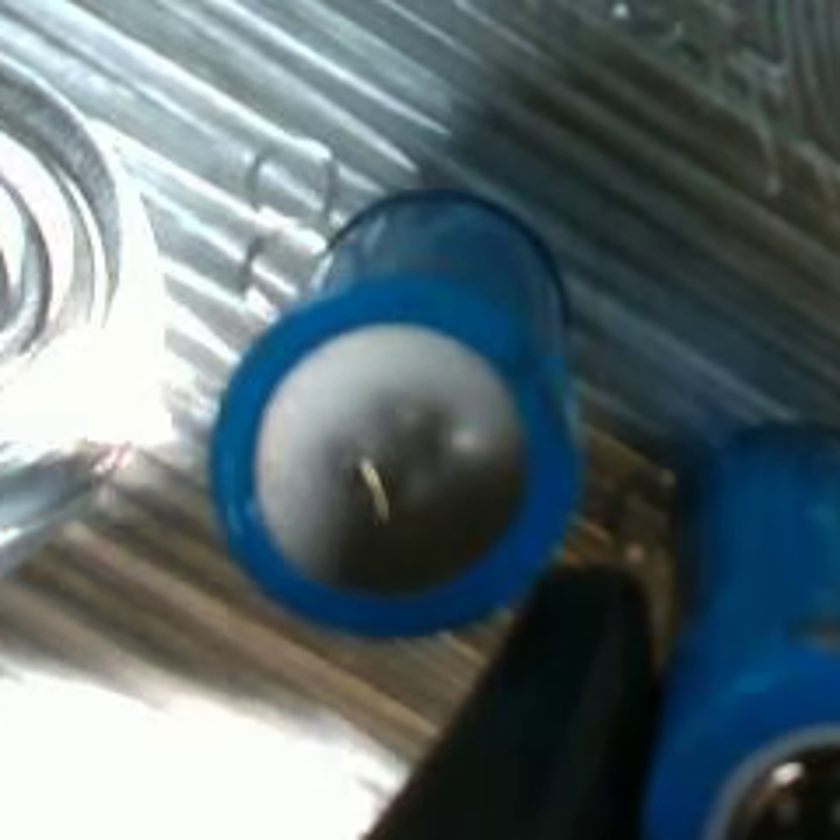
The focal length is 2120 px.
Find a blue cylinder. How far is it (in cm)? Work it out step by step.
Location: (390, 446)
Edge pixels: (218, 414), (575, 414)
Size in the image = 575 - 218 = 357 px
Actual size ≈ 1.8 cm
Distance = focal length · actual size / size in the image = 2120 · 1.8 / 357 = 10.7 cm
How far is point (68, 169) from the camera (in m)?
0.147
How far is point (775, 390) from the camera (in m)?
0.153
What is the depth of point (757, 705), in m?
0.096
